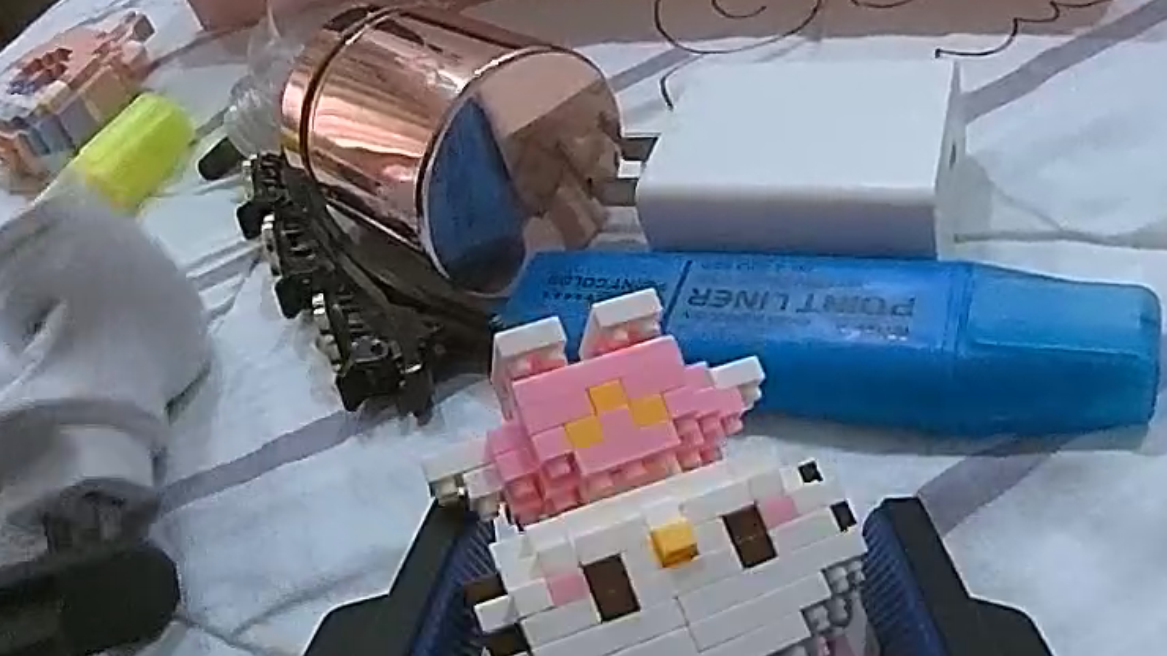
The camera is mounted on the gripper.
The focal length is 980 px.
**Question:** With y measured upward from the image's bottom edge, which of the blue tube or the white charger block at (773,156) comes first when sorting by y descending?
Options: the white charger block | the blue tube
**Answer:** the white charger block

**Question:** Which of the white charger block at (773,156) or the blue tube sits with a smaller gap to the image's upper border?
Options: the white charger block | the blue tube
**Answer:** the white charger block

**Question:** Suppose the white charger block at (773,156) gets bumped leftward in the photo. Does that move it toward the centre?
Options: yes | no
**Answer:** yes

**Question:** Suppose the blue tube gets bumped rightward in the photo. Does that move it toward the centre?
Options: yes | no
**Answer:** no

